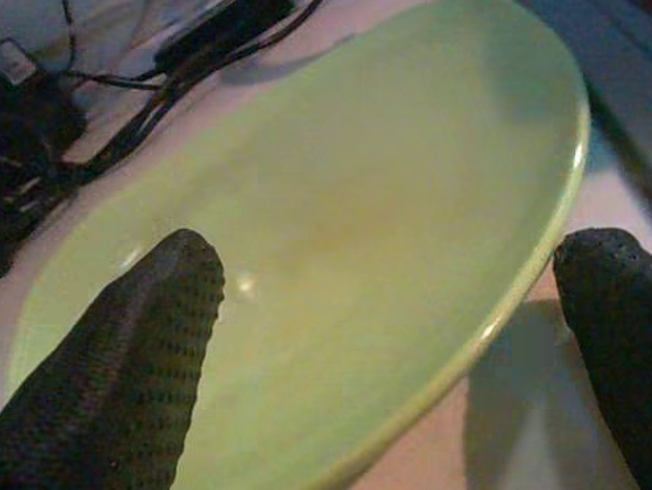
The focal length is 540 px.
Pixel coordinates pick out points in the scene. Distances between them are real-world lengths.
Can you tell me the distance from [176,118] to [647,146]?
346 millimetres

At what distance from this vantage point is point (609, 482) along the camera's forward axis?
0.296ft

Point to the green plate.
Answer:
(356,245)

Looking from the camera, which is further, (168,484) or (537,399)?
(537,399)

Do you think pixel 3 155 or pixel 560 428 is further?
pixel 3 155

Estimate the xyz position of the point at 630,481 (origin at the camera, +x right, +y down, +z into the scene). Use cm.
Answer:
(5.0, 3.9, 8.9)

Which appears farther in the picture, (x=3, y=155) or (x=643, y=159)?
(x=3, y=155)

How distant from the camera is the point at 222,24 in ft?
1.472

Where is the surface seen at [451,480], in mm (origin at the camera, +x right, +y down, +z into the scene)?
(24, 45, 104)

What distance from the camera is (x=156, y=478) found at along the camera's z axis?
69 mm

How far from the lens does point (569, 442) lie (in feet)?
0.320

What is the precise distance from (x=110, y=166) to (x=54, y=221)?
56mm

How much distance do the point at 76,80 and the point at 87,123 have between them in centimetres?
4.5

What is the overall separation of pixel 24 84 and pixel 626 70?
1.664ft

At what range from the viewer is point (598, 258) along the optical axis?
84 mm

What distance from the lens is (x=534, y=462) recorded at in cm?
9.9

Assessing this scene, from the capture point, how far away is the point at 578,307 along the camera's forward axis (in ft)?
0.296

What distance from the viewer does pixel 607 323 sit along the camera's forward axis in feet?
0.269
